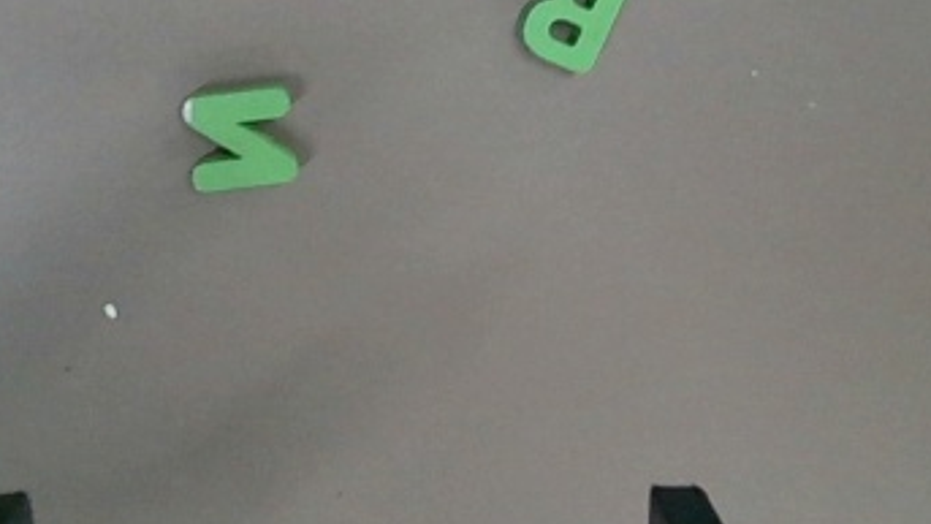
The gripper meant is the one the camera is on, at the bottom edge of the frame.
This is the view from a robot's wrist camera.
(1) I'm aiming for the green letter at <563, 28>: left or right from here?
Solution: right
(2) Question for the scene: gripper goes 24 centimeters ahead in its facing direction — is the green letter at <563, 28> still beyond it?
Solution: no
